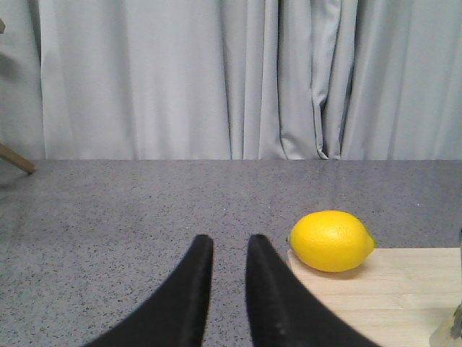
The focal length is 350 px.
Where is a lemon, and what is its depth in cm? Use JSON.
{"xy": [330, 241], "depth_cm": 37.7}
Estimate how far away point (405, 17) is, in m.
0.673
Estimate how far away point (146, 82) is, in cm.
69.0
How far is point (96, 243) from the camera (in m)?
0.479
